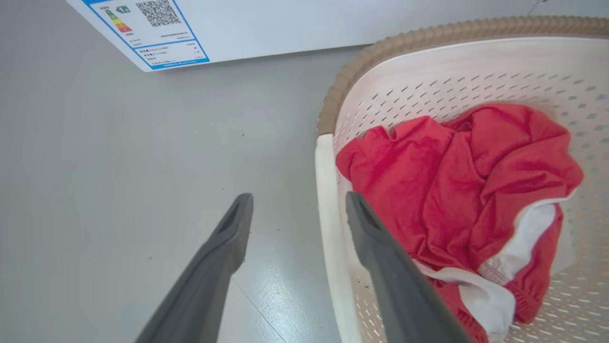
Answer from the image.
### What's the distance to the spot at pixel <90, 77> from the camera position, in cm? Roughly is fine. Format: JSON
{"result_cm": 28}

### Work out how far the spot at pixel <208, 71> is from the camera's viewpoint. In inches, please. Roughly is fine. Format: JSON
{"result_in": 11}

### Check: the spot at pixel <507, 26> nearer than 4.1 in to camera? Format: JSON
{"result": false}

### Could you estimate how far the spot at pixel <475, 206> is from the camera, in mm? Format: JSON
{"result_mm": 211}

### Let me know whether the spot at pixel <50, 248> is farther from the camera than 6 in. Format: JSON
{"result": true}

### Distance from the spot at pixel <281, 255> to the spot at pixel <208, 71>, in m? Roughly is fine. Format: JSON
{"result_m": 0.23}

